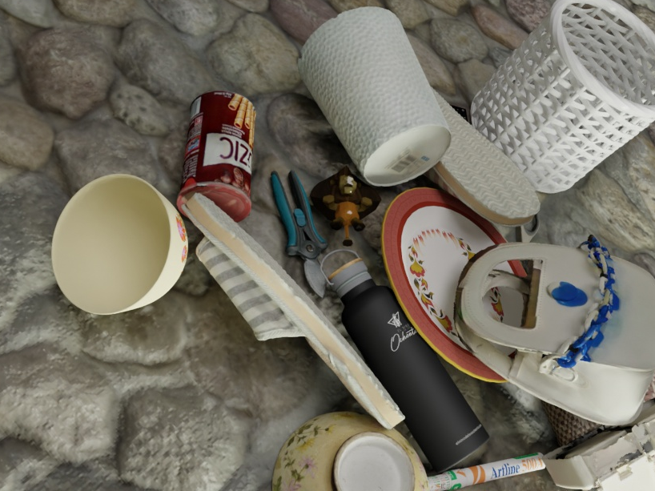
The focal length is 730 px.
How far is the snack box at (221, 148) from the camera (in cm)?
73.8
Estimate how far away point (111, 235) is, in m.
0.605
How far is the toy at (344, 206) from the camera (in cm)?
77.6
